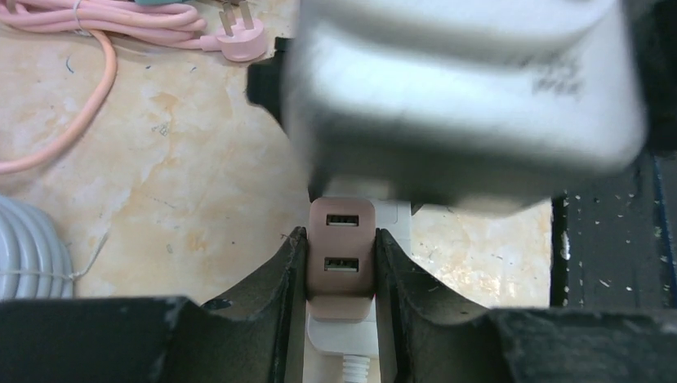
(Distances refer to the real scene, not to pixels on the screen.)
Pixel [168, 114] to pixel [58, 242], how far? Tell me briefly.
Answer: Looks like 0.106 metres.
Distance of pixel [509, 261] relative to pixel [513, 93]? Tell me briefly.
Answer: Around 0.201 metres.
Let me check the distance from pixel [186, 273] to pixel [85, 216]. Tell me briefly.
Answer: I'd say 0.074 metres.
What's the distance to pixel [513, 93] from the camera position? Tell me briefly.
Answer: Approximately 0.037 metres.
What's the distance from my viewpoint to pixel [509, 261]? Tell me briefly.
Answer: The depth is 0.211 metres.
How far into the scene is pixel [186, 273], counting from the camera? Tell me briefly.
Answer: Maybe 0.200 metres.
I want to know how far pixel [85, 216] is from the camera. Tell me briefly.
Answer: Roughly 0.212 metres.
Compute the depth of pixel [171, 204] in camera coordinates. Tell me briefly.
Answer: Around 0.218 metres.
